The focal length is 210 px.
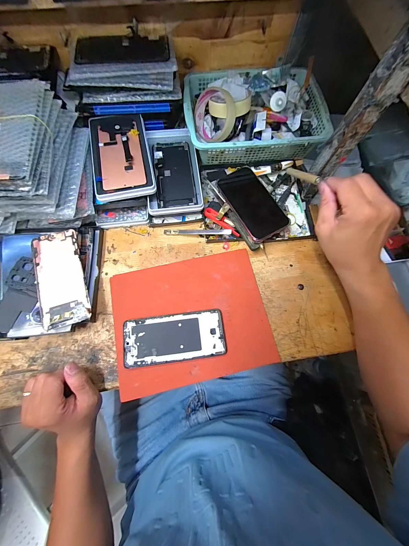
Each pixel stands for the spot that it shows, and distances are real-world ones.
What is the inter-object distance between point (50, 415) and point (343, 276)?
16.52 inches

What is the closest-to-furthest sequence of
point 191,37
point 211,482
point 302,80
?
1. point 211,482
2. point 191,37
3. point 302,80

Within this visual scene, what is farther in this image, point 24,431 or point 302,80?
point 24,431

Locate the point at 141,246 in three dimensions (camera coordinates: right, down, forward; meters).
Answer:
(-0.118, -0.050, 0.396)

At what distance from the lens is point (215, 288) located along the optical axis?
1.211 ft

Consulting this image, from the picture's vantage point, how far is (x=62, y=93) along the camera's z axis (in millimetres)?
373

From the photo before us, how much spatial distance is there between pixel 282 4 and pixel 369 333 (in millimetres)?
522

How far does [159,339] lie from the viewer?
33.2 cm

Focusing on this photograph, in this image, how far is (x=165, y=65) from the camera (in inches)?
13.11

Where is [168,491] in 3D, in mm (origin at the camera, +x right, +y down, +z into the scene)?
(-52, 316, 306)

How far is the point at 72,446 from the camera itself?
300 mm

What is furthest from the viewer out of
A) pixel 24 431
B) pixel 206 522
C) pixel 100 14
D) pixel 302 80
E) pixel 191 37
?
pixel 24 431

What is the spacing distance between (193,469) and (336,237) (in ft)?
1.26

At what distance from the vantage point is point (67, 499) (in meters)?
0.29

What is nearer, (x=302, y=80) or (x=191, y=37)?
(x=191, y=37)

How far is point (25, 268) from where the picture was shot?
1.094 ft

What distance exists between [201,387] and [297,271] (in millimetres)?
324

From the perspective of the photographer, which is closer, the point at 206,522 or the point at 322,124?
the point at 206,522

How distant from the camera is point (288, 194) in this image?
1.390 ft

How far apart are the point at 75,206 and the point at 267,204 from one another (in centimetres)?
32.5

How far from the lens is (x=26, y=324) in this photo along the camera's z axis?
31.7 cm

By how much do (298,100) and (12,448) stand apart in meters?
1.44

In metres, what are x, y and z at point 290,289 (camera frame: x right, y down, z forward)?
(0.153, 0.030, 0.374)
